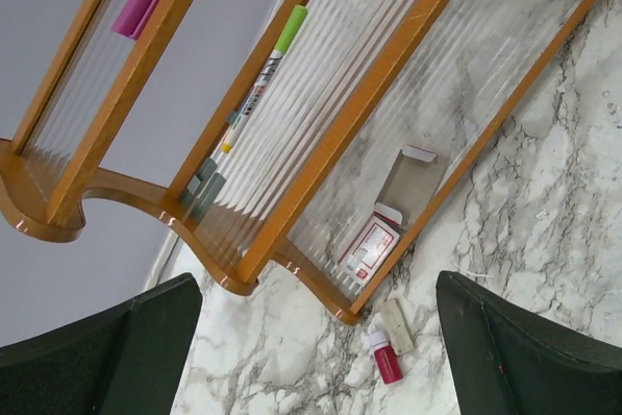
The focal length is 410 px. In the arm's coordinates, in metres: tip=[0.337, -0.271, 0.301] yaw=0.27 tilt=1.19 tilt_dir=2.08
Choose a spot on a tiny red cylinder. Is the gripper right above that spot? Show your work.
Tiny red cylinder: at (386, 363)
Going straight down, the gripper lands at: (477, 313)
Offset right in the image ≈ -0.088 m
Offset up in the image ≈ -0.046 m
Image right, in the arm's axes = (cos(yaw), sin(yaw)) = (cos(0.27), sin(0.27)) = (0.964, 0.267)
Image up, in the arm's axes = (-sin(yaw), cos(yaw)) = (-0.267, 0.964)
Move = offset right * image right + offset up * image up = -0.088 * (0.964, 0.267) + (-0.046) * (-0.267, 0.964) = (-0.073, -0.068) m
Target = tip + move = (0.337, -0.271) + (-0.073, -0.068) = (0.264, -0.339) m
Length of the move = sqrt((-0.073)^2 + (-0.068)^2) = 0.100 m
Lined up (within 0.02 m)? 0.100 >= 0.02, so no
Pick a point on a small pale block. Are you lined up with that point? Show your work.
Small pale block: at (396, 323)
Going straight down, the gripper lands at: (477, 313)
Offset right in the image ≈ -0.078 m
Offset up in the image ≈ -0.008 m
Image right, in the arm's axes = (cos(yaw), sin(yaw)) = (cos(0.27), sin(0.27)) = (0.964, 0.267)
Image up, in the arm's axes = (-sin(yaw), cos(yaw)) = (-0.267, 0.964)
Move = offset right * image right + offset up * image up = -0.078 * (0.964, 0.267) + (-0.008) * (-0.267, 0.964) = (-0.073, -0.029) m
Target = tip + move = (0.337, -0.271) + (-0.073, -0.029) = (0.264, -0.300) m
Length of the move = sqrt((-0.073)^2 + (-0.029)^2) = 0.079 m
Lined up (within 0.02 m)? 0.079 >= 0.02, so no
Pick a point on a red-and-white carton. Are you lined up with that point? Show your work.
Red-and-white carton: at (372, 249)
Going straight down, the gripper lands at: (477, 313)
Offset right in the image ≈ -0.097 m
Offset up in the image ≈ 0.067 m
Image right, in the arm's axes = (cos(yaw), sin(yaw)) = (cos(0.27), sin(0.27)) = (0.964, 0.267)
Image up, in the arm's axes = (-sin(yaw), cos(yaw)) = (-0.267, 0.964)
Move = offset right * image right + offset up * image up = -0.097 * (0.964, 0.267) + 0.067 * (-0.267, 0.964) = (-0.111, 0.039) m
Target = tip + move = (0.337, -0.271) + (-0.111, 0.039) = (0.226, -0.232) m
Length of the move = sqrt((-0.111)^2 + 0.039^2) = 0.118 m
Lined up (within 0.02 m)? 0.118 >= 0.02, so no
